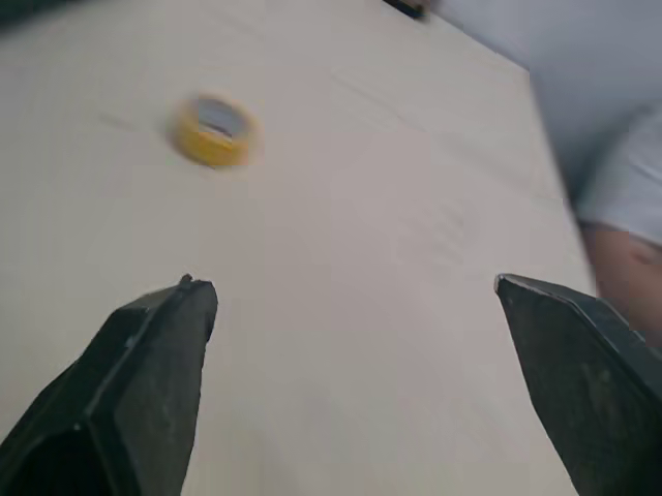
Measured from the camera, pixel (626, 331) is 63 millimeters away.
Along the camera's viewing axis, the roll @ (214, 130) is 232 millimeters out.
The direct distance between pixel (537, 301) and the roll @ (214, 130) works out to 202 millimeters.
The distance from the camera to pixel (621, 179) is 559 millimeters.
The actual distance between pixel (621, 179) and pixel (626, 331) is close to 621 millimeters.
